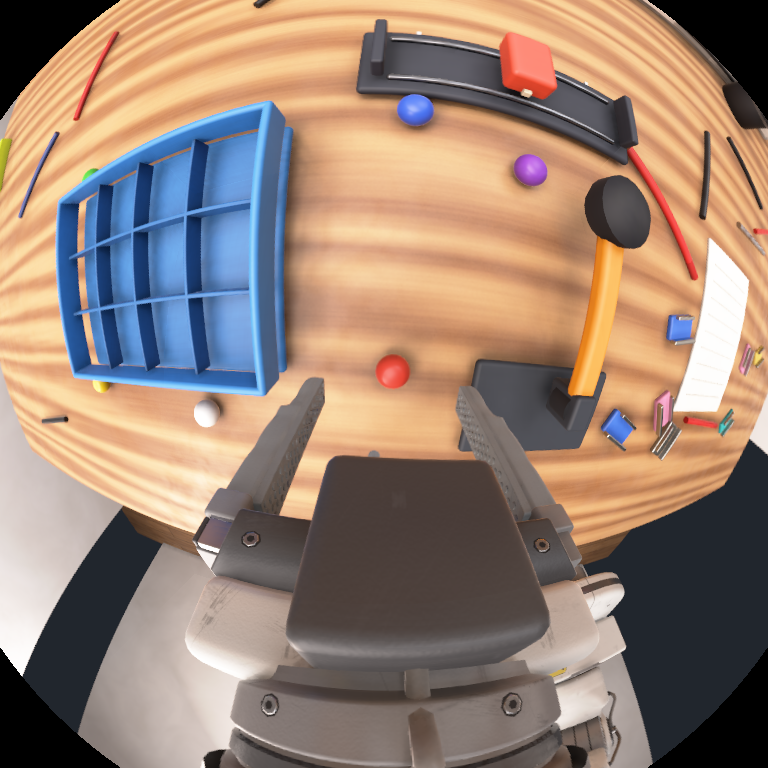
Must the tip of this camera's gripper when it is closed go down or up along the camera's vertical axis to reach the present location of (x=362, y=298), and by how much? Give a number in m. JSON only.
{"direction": "up", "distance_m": 0.063}

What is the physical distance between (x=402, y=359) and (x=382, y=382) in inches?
0.80

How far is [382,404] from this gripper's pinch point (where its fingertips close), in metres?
0.05

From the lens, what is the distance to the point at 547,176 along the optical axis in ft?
0.46

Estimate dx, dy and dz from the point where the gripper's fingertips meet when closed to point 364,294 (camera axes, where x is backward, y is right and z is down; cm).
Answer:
(-1.2, -1.8, -6.6)

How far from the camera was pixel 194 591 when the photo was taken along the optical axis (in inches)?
54.32

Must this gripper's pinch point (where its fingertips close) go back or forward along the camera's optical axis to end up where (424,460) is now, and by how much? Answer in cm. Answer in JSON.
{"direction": "back", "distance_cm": 11.9}

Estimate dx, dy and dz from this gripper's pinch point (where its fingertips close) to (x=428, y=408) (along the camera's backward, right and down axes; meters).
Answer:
(-0.047, 0.030, 0.013)

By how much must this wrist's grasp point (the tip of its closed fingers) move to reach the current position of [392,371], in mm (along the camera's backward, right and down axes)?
(-13, 1, -14)

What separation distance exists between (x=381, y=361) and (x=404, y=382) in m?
0.02

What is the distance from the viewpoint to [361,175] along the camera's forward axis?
147mm

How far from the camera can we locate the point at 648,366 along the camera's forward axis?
0.20 metres

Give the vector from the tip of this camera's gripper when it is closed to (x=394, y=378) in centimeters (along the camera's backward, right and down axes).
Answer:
(-1.5, 0.2, -1.0)

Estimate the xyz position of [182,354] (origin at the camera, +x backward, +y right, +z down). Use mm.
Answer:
(-187, -164, -24)

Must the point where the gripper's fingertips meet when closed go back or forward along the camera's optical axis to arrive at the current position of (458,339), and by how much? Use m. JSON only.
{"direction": "forward", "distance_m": 0.024}

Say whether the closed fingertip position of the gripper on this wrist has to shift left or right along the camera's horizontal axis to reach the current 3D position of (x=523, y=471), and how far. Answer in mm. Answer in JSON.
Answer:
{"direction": "right", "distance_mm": 47}

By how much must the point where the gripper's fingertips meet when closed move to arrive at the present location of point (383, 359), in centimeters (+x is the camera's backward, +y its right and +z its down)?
(-1.7, -0.5, -2.2)

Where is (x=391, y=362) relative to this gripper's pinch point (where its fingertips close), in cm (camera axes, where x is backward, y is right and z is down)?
(-1.3, 0.0, -2.0)

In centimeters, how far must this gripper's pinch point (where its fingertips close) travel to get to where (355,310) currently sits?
6.3

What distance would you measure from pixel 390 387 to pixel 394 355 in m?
0.02
